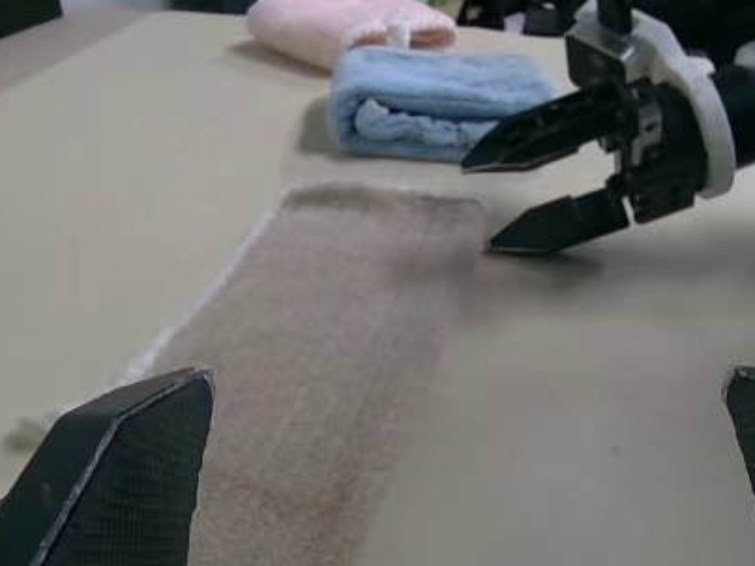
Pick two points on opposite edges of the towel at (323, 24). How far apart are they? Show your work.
Physical span ~ 15.7 cm
Endpoints: (256, 38), (423, 5)
Apparent span = sqrt((423 - 256)**2 + (38 - 5)**2) = 170 px
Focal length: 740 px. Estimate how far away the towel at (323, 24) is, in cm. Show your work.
Distance from the camera = focal length * physical span / apparent span = 740 * 15.7 / 170 = 68.3 cm
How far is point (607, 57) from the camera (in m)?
0.354
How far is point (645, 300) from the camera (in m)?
0.349
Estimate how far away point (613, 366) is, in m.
0.307
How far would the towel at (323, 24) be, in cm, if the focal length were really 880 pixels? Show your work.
Distance from the camera = focal length * physical span / apparent span = 880 * 15.7 / 170 = 81.3 cm
